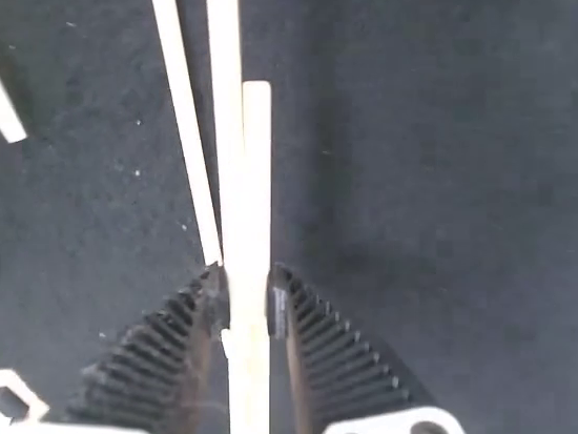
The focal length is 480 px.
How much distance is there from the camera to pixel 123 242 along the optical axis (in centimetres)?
16.3

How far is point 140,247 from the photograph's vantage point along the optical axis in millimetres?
165

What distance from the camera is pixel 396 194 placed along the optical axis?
16.8 cm

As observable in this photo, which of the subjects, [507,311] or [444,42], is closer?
[444,42]

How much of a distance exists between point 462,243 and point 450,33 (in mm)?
74

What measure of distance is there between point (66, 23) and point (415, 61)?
106 mm

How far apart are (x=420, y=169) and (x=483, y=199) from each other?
0.089 ft

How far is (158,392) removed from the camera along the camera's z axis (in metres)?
0.087

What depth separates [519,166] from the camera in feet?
0.558

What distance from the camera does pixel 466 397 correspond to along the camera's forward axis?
0.678 ft

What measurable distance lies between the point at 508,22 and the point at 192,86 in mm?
101

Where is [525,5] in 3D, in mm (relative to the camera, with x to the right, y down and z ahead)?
(74, -66, 151)

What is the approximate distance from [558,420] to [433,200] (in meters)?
0.129

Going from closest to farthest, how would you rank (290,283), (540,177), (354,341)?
(354,341) → (290,283) → (540,177)

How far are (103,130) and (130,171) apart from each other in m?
0.015

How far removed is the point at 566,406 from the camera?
0.215 m

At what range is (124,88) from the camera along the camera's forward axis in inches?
5.72

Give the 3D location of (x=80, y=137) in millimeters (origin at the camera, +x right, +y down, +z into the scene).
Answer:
(-65, -25, 149)

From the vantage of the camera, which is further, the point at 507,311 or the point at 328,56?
the point at 507,311

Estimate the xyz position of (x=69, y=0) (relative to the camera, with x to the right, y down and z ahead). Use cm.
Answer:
(-6.2, -6.2, 13.5)

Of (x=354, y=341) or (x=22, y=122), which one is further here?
(x=22, y=122)

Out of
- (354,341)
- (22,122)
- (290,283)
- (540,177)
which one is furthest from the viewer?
(540,177)

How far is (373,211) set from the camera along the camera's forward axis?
0.557 ft
